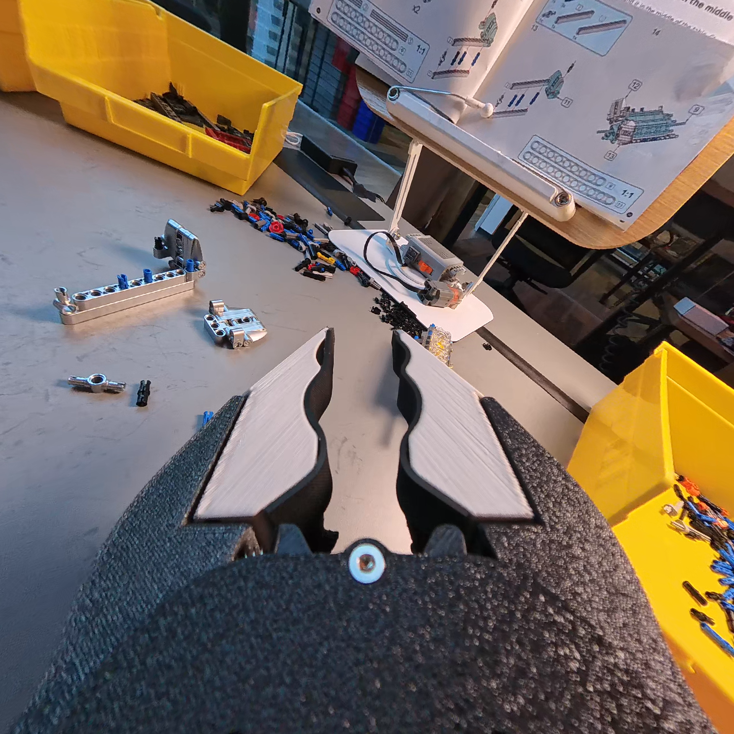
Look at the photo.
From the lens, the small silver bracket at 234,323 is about 23 centimetres away.
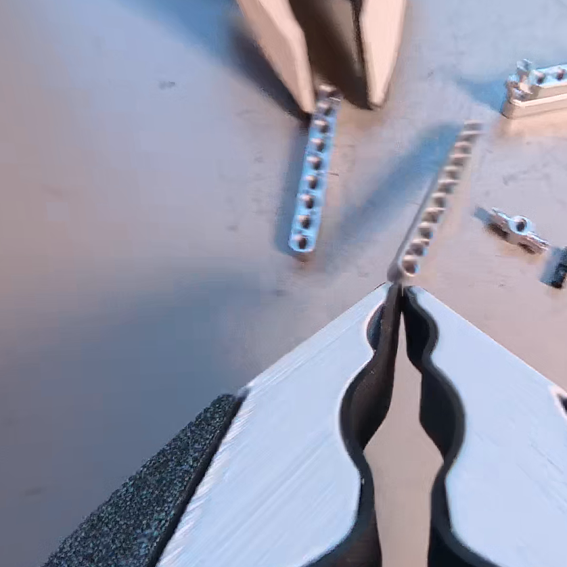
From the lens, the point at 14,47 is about 26 centimetres away.
